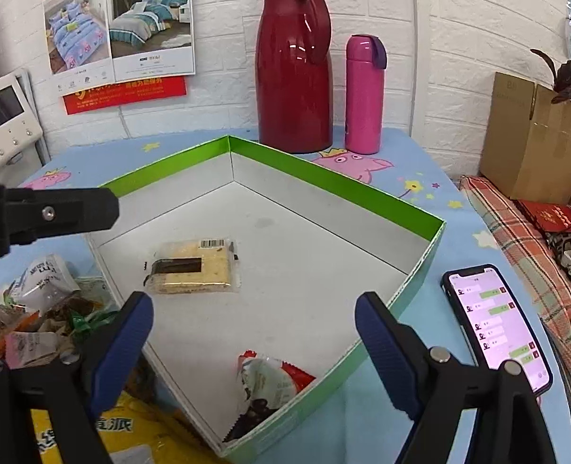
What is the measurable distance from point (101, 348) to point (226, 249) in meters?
0.195

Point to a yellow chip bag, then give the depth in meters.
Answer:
(133,450), 0.087 meters

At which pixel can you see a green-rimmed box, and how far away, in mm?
(340, 185), 256 mm

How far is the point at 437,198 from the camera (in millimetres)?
343

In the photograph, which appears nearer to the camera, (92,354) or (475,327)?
(92,354)

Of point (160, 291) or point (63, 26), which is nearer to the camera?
point (160, 291)

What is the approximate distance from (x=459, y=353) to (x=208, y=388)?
183 millimetres

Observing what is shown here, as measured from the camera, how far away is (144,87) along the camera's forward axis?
0.505 metres

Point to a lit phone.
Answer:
[496,327]

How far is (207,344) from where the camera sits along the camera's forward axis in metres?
0.196

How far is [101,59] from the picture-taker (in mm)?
449

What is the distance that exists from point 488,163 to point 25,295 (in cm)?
82.1

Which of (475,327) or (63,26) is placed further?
(63,26)

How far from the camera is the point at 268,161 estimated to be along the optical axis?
0.313 meters

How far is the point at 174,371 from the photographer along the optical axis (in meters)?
0.175

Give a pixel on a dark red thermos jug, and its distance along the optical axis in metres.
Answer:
(295, 67), 0.392 metres

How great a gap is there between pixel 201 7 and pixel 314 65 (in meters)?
0.270

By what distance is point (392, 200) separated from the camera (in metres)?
0.222

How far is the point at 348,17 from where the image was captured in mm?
428

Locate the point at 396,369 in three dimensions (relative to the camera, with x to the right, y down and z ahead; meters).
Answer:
(0.036, 0.043, 0.079)

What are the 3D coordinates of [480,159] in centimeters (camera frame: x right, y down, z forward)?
(48.1, -16.6, 57.8)

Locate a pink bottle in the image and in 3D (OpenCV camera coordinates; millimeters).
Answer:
(364,95), at (127, -206, 400)

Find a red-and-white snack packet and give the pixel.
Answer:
(265, 384)
